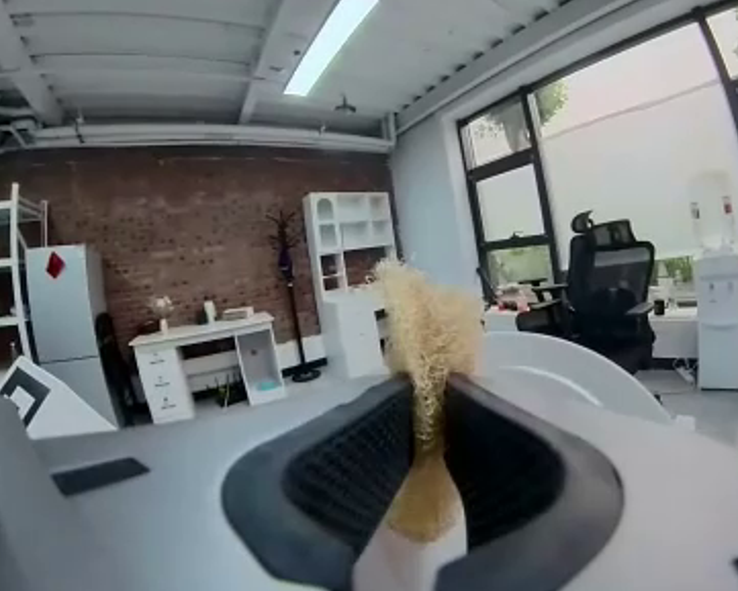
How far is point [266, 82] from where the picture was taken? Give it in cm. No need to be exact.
246
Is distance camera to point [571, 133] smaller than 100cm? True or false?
False.
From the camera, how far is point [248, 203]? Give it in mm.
3145
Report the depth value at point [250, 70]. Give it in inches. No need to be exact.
87
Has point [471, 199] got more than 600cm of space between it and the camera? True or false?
False.
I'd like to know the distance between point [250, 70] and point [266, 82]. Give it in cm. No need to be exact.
26
